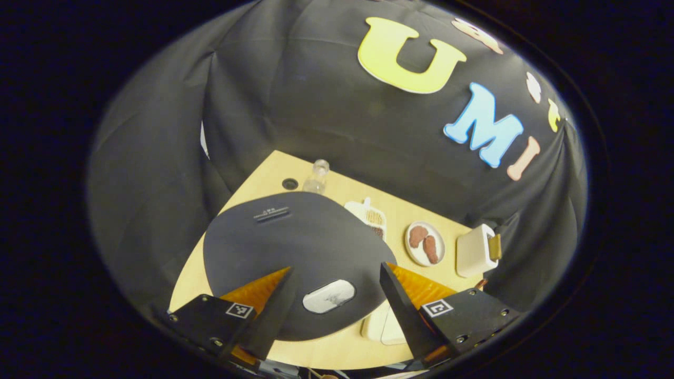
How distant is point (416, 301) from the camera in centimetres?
7.7

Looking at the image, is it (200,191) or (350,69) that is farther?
(200,191)

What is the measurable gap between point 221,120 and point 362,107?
58.7 cm

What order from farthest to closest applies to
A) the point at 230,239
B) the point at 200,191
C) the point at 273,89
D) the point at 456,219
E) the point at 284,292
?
the point at 456,219
the point at 200,191
the point at 273,89
the point at 230,239
the point at 284,292

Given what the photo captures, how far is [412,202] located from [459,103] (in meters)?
0.579

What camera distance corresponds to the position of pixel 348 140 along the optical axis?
1.927 ft

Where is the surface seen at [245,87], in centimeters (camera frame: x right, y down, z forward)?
(-33.7, -44.4, 42.6)

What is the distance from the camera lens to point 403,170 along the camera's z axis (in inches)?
25.79

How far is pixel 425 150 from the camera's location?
568 millimetres

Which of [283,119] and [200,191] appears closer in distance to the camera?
[283,119]

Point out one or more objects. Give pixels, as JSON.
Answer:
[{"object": "pale oval button", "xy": [329, 296]}]

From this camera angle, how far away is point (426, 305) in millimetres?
67

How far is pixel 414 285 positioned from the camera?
3.93 inches

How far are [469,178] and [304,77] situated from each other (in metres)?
0.839

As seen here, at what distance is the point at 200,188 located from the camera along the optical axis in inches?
25.40

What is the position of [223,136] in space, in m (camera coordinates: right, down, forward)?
(-0.523, -0.301, 0.598)

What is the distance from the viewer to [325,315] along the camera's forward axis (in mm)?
124

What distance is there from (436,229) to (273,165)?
0.742 m
